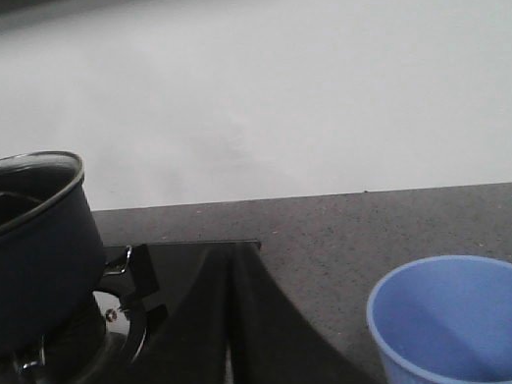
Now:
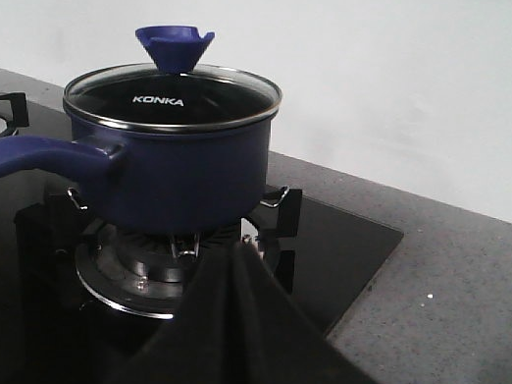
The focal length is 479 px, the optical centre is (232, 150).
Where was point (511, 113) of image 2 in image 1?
[310, 102]
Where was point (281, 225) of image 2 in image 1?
[139, 286]
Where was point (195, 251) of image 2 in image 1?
[40, 359]
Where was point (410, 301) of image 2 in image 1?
hidden
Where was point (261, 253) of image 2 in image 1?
[128, 323]
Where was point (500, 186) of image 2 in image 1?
[328, 165]
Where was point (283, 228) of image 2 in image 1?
[142, 288]
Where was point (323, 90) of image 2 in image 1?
[150, 135]
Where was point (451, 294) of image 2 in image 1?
[311, 282]
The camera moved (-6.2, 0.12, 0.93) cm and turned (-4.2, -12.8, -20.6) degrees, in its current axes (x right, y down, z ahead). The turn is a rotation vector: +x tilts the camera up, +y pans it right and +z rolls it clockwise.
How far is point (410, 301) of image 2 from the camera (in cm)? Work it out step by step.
Same point in image 1: hidden, so can't triangulate
Estimated depth ≈ 39.8 cm
